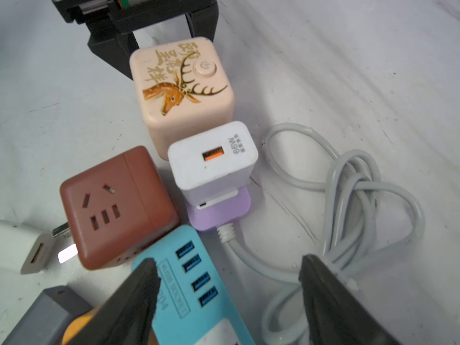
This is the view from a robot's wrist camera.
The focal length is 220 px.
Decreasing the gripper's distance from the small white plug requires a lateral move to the left.
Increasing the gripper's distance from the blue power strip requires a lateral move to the right.
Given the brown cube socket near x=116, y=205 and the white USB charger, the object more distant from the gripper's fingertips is the brown cube socket.
